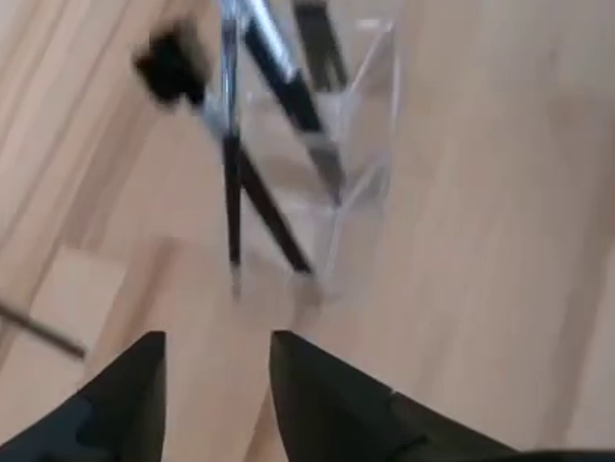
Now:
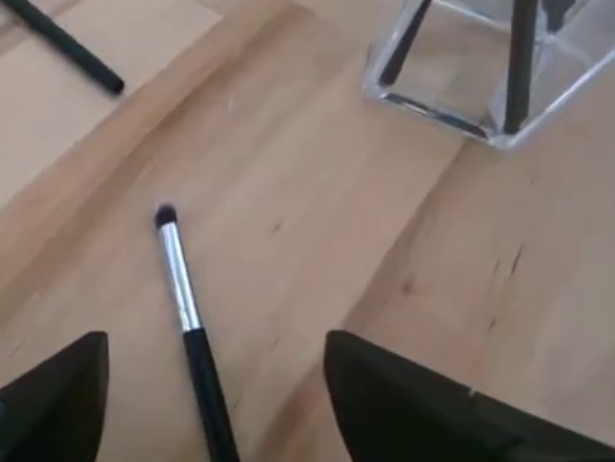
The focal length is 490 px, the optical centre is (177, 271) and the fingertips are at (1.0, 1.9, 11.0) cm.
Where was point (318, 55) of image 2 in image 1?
[194, 275]
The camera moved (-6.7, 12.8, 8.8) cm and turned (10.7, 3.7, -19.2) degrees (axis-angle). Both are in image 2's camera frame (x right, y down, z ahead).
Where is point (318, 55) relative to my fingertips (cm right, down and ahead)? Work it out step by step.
In image 1: (194, 275)
Lens distortion: small
Without the rotation = (194, 275) rotated by (-10.7, -3.7, 19.2) degrees = (145, 366)
Disparity in y = 366 - 55 = 311 px
Pixels from centre = 366 - 271 = 95 px
Depth = (focal length * move down - pixels from centre * move ahead) / disparity = (490 * 12.8 - 95 * 8.8) / 311 = (6272 - 836) / 311 = 5436 / 311 = 17.5 cm
Right of the camera = (x - centre x) * depth / focal length = (318 - 177) * 17.5 / 490 = 5.0 cm
Down from the camera = (y - centre y) * depth / focal length = (55 - 271) * 17.5 / 490 = -7.7 cm
From the fingertips = (right, down, depth) - fingertips = (5.0, -7.7, 17.5) - (1.0, 1.9, 11.0) = (4.0, -9.6, 6.5) cm
Between the fingers? no
